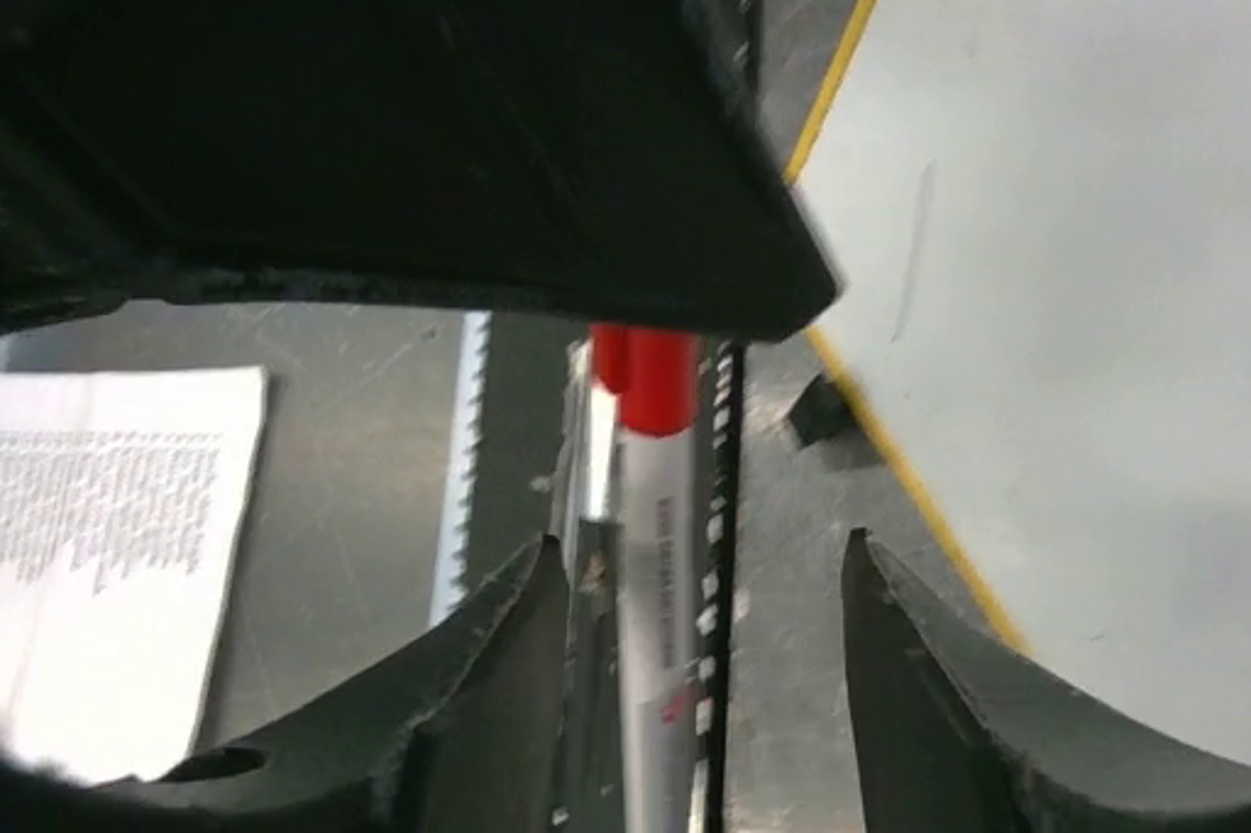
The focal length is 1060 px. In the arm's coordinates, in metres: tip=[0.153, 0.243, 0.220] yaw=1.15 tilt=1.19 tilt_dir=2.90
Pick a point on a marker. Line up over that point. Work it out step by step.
Marker: pixel (656, 411)
Spot straight below the gripper: (992, 657)
Gap right in the image: about -0.001 m
Gap up in the image: about 0.018 m
Image right, in the arm's axes = (cos(yaw), sin(yaw)) = (cos(1.15), sin(1.15)) = (0.408, 0.913)
Image up, in the arm's axes = (-sin(yaw), cos(yaw)) = (-0.913, 0.408)
Move = gap right * image right + gap up * image up = -0.001 * (0.408, 0.913) + 0.018 * (-0.913, 0.408) = (-0.017, 0.006) m
Target = tip + move = (0.153, 0.243) + (-0.017, 0.006) = (0.136, 0.249) m
Distance to move = sqrt((-0.017)^2 + 0.006^2) = 0.018 m
Lined up before the move (within 0.02 m)? 0.018 < 0.02, so yes
